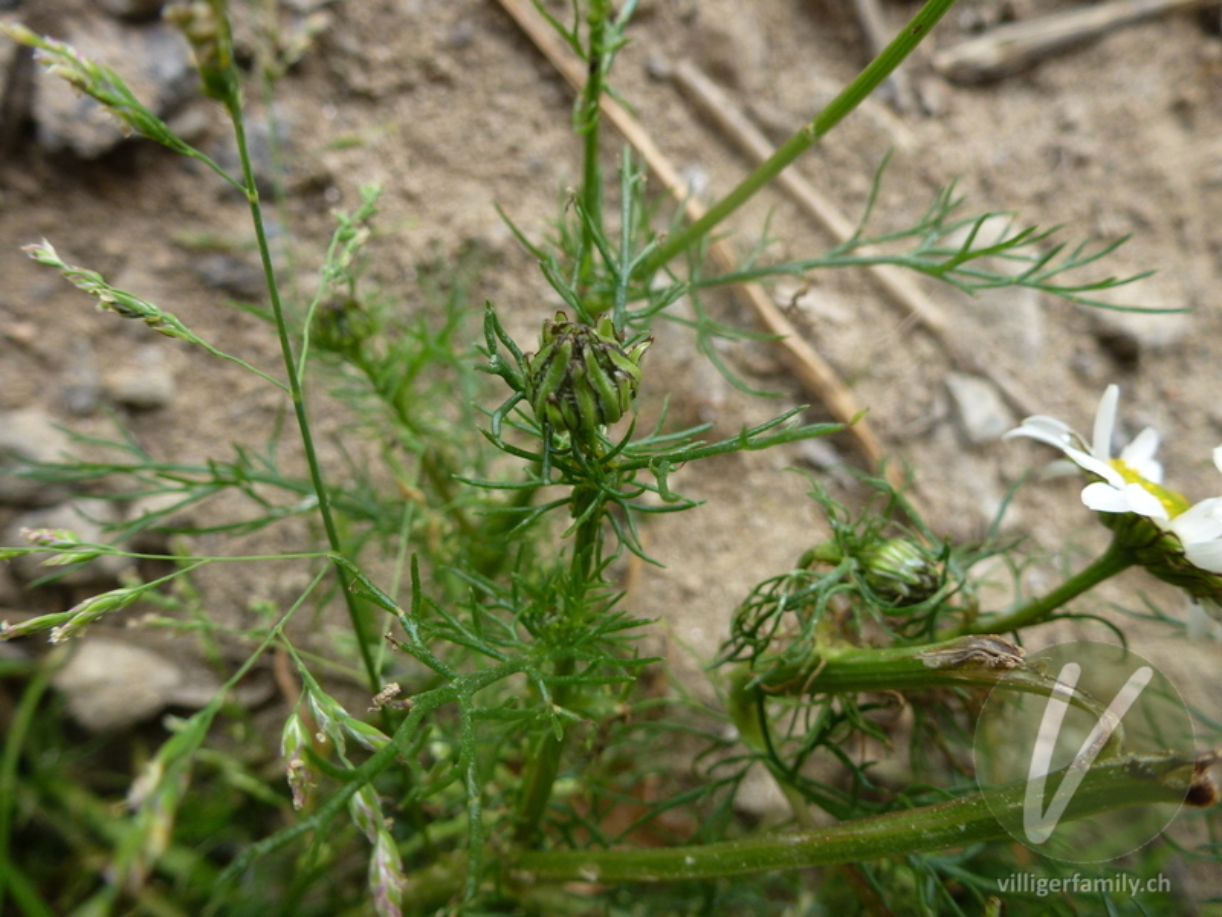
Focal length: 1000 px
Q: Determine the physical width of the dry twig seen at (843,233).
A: It measures about 0.3 cm.
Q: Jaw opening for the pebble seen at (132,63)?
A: I'd put it at 2.4 cm.
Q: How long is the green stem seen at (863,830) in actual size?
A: Somewhere around 5.9 cm.
